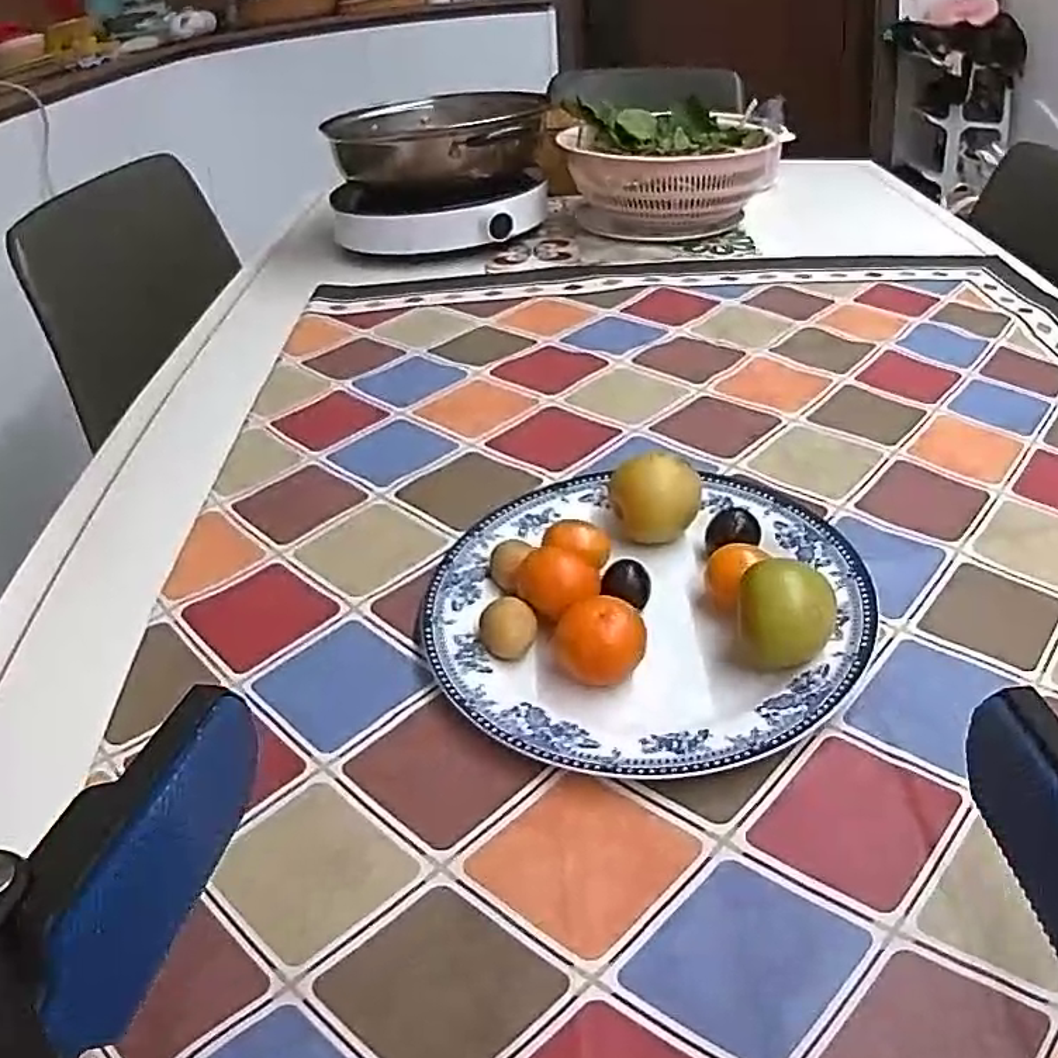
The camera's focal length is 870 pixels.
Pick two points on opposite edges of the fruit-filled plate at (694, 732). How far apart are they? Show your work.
Physical span: about 21.7 cm
Edges: (419, 622), (875, 628)
Apparent span = sqrt((875 - 419)^2 + (628 - 622)^2) = 456 px
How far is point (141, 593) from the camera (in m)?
0.44
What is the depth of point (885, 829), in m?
0.31
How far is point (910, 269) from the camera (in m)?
0.85
